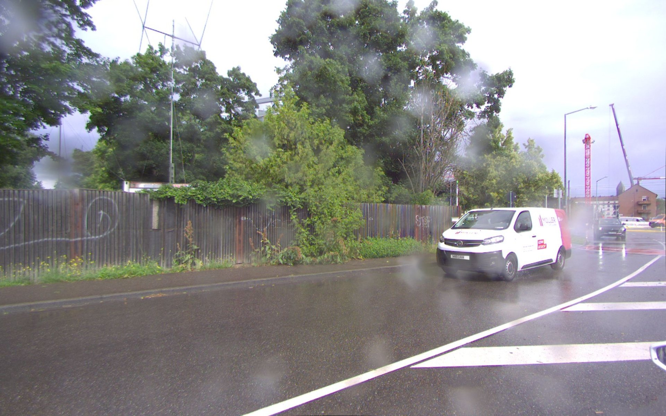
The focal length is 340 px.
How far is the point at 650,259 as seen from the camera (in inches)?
475

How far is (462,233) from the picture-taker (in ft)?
31.2

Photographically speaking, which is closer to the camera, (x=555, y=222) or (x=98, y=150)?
(x=555, y=222)

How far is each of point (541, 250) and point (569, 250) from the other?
213 centimetres

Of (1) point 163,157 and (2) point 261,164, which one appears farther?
(1) point 163,157

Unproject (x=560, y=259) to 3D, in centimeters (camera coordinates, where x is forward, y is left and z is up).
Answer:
(1086, -714, -150)

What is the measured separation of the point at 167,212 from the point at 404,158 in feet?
40.5

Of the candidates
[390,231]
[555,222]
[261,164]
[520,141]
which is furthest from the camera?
[520,141]

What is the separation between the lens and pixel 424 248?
1467 centimetres

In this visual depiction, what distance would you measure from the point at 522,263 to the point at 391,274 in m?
5.16

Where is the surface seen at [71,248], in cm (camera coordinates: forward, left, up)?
(812, 629, -86)

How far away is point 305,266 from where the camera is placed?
10.8 m

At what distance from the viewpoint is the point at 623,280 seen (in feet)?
27.2

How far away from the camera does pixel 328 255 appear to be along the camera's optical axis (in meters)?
10.9

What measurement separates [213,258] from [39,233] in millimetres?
3958

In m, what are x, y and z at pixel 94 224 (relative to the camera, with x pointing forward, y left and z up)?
(8.40, 5.92, -0.33)

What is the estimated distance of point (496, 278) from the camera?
8.78 meters

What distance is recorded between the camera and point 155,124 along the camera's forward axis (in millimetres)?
26524

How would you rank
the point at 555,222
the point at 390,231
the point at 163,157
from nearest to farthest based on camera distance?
the point at 555,222, the point at 390,231, the point at 163,157

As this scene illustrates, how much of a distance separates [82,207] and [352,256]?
316 inches

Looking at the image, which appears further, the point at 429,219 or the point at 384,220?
the point at 429,219

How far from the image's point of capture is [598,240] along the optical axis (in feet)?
92.6

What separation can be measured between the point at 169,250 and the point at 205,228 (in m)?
1.10
